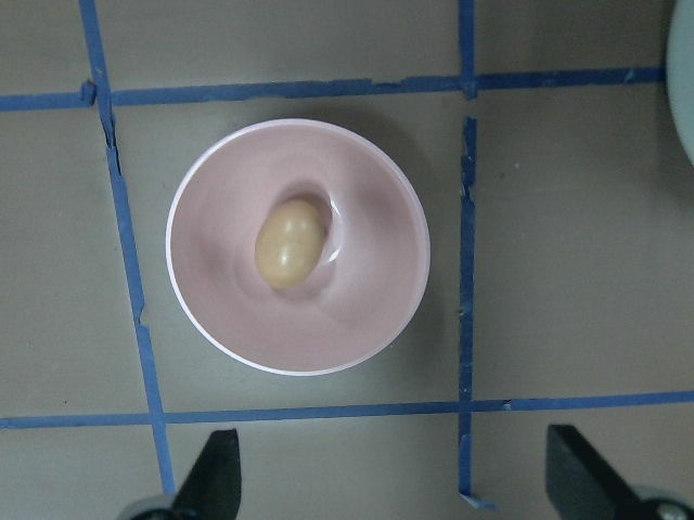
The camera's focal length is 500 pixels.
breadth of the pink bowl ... 14.9 centimeters.
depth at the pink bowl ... 33.5 centimeters.
